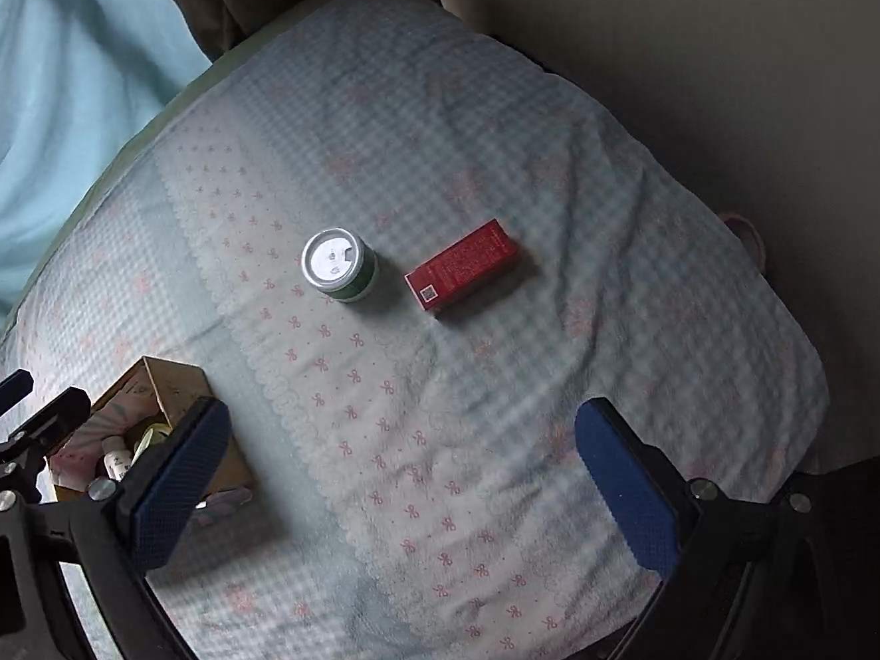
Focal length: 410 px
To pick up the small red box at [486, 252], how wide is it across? 4.5 centimetres
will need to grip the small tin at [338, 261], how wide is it 8.0 centimetres
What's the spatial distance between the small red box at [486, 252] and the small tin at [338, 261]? 14.3 centimetres
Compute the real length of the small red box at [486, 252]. 10.3 centimetres
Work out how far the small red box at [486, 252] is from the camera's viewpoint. 36.9 centimetres
